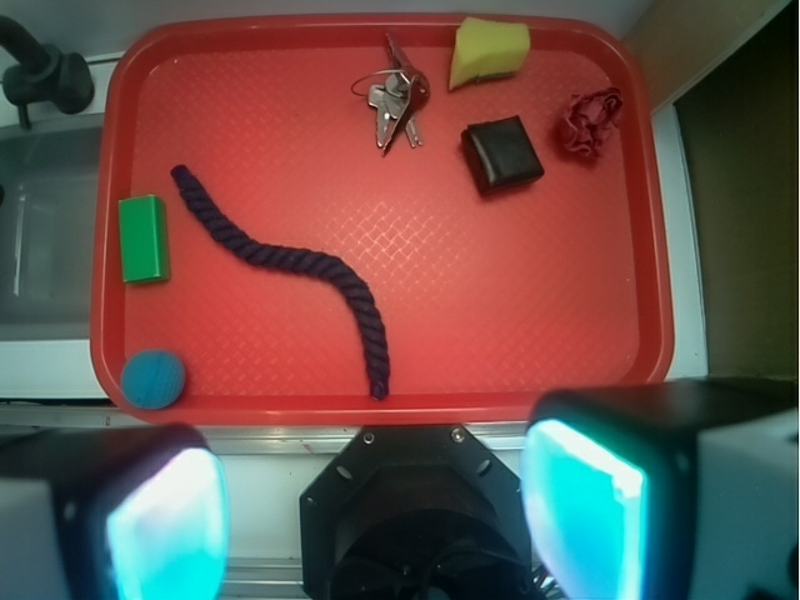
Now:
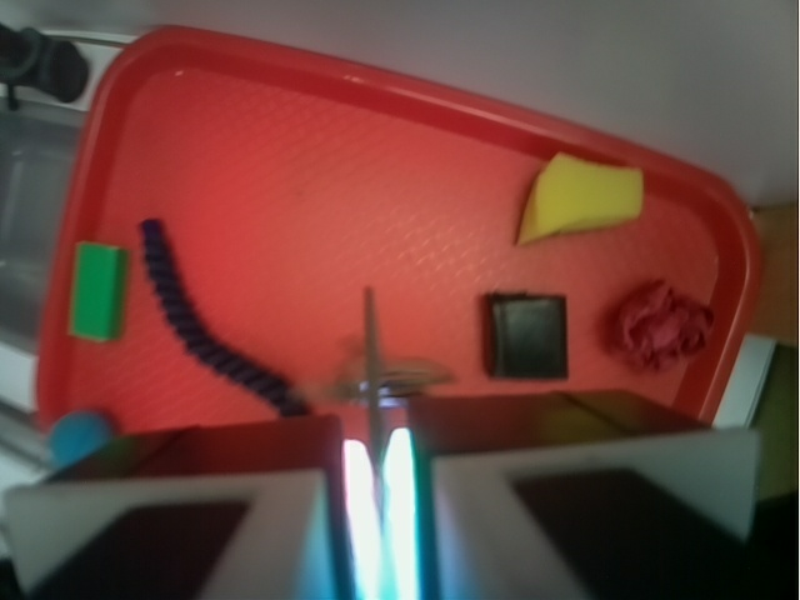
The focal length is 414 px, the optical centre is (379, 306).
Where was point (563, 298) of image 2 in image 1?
[517, 117]
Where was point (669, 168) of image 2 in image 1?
[548, 23]
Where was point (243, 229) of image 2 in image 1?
[258, 153]
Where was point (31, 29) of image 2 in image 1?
[51, 45]
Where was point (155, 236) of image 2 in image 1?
[187, 175]
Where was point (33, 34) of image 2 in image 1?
[52, 48]
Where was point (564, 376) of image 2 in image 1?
[541, 173]
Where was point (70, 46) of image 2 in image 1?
[82, 59]
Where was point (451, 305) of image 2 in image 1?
[438, 159]
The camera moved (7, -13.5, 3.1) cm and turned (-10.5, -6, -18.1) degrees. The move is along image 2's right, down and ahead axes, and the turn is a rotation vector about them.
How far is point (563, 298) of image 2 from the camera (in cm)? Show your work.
Match in image 1: (517, 117)
Lens distortion: small
Corrected for the turn = (517, 117) rotated by (10.5, 6, 18.1) degrees = (658, 75)
Disparity in y = 75 - 298 = -223 px
Pixels from centre = 75 - 306 = -231 px
Depth = (focal length * move down - pixels from centre * move ahead) / disparity = (414 * (-13.5) - (-231) * 3.1) / (-223) = (-5589 - (-716.1)) / (-223) = -4872.9 / (-223) = 21.9 cm
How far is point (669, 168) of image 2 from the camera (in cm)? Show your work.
Match in image 1: (548, 23)
Lens distortion: too large to triangulate
Depth ~ 21.0 cm
